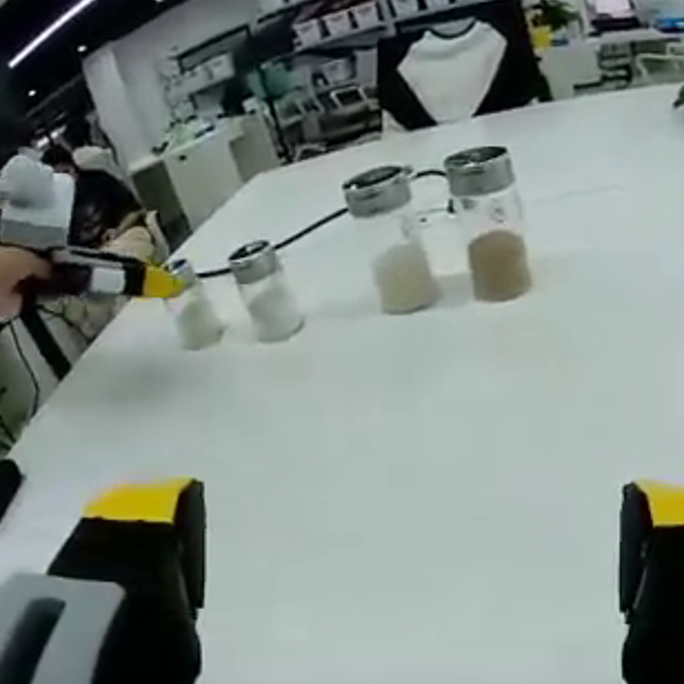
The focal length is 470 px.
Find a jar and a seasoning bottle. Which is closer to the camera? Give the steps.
Jar: at (478, 174), depth ≈ 35.2 cm
Seasoning bottle: at (256, 269), depth ≈ 40.4 cm
Comparison: 35.2 < 40.4
Answer: jar
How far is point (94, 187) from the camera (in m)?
1.926
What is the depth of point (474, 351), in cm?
35.0
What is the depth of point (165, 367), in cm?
45.0
